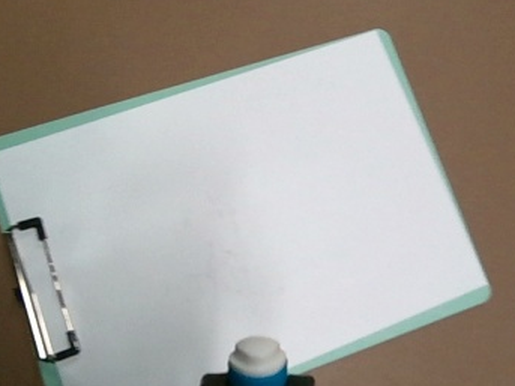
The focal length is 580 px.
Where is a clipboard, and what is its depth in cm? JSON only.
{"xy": [271, 199], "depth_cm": 41.6}
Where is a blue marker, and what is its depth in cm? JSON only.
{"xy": [257, 361], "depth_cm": 14.8}
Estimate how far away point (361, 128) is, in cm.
43.6
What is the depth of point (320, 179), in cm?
42.4
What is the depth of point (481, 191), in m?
0.440
